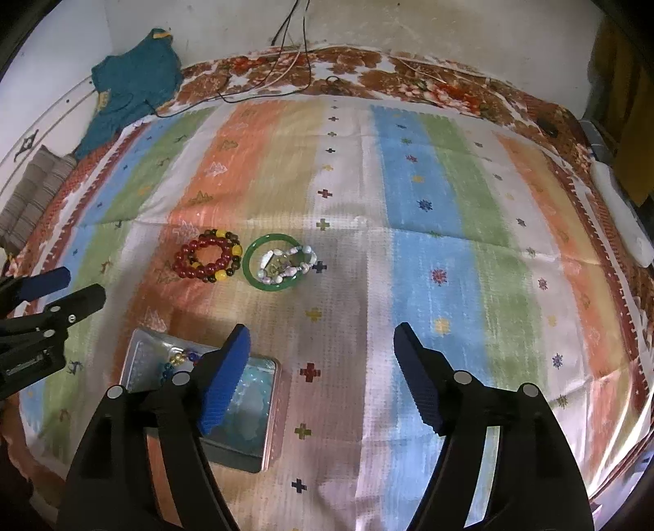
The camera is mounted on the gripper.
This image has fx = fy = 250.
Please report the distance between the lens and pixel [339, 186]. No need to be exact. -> It's roughly 34 cm from the lens.
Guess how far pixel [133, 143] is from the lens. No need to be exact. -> About 45 cm.
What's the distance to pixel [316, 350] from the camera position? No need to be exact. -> Approximately 23 cm.
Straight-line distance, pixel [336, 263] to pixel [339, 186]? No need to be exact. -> I get 13 cm.
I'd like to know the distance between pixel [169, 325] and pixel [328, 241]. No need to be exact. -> Straight line: 21 cm.
